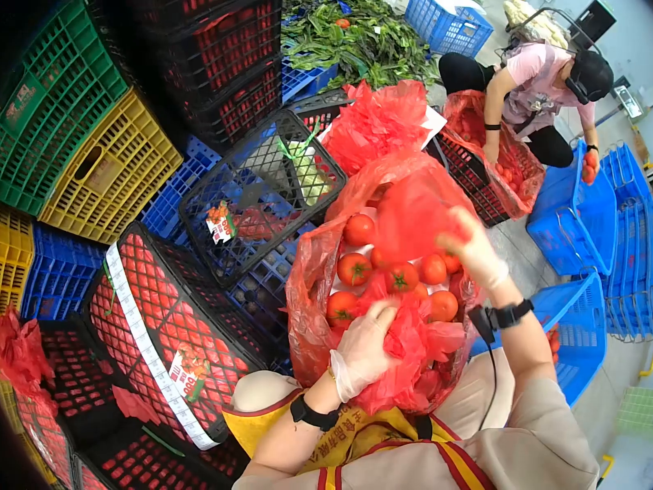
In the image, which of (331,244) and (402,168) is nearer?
(402,168)

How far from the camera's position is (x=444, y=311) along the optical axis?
480mm

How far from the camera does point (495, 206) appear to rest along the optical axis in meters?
0.84

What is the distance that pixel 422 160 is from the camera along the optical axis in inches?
15.05

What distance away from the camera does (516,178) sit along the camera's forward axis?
0.90 meters

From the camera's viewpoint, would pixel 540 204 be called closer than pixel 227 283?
No

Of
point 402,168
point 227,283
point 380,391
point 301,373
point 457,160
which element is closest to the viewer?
point 380,391

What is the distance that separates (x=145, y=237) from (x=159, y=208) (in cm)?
36.3

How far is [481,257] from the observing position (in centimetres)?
32.1

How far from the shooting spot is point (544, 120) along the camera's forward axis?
729 millimetres

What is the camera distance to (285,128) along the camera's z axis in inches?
26.76

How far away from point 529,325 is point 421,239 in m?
0.23

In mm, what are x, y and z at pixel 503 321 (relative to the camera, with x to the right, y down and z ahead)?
(274, 120, 306)

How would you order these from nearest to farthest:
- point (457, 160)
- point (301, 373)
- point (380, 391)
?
1. point (380, 391)
2. point (301, 373)
3. point (457, 160)

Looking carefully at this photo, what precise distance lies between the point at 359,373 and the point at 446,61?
3.779 feet

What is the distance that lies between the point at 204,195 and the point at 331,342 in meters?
0.62

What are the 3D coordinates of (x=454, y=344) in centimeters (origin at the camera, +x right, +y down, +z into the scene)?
(17.0, 13.5, 28.8)

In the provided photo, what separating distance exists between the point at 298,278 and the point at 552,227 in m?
1.12

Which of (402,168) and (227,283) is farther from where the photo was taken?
(227,283)

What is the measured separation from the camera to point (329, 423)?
0.911 ft

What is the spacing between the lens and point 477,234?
1.076 ft

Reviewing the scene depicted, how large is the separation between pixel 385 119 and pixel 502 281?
64.1 centimetres

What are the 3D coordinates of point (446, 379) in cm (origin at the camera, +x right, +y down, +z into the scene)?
(25.9, 29.9, 44.9)
